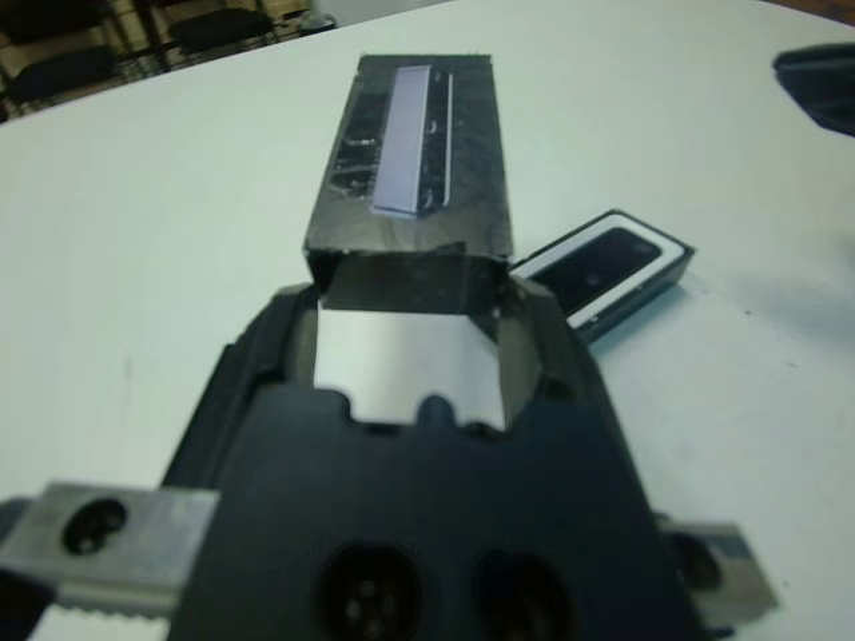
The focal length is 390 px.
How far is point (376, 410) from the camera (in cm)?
19.5
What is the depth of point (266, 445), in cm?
5.2
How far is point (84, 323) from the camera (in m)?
0.251
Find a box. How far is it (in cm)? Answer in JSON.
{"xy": [608, 309], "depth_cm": 19.4}
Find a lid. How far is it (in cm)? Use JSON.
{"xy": [414, 146], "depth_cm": 12.7}
